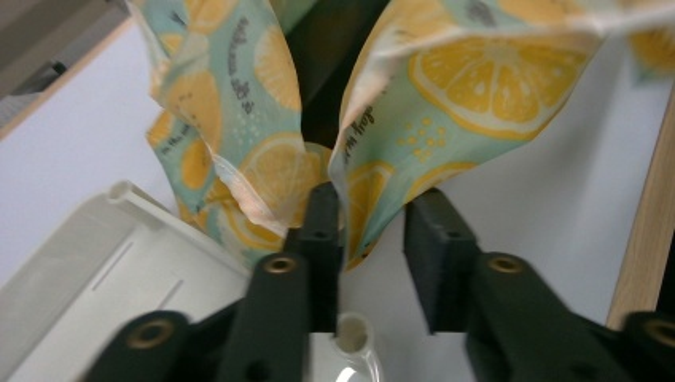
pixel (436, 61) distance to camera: 0.081 metres
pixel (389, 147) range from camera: 0.093 metres
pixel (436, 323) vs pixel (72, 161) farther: Pixel (72, 161)
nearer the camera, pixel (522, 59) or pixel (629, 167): Pixel (522, 59)
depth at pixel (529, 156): 0.184 metres
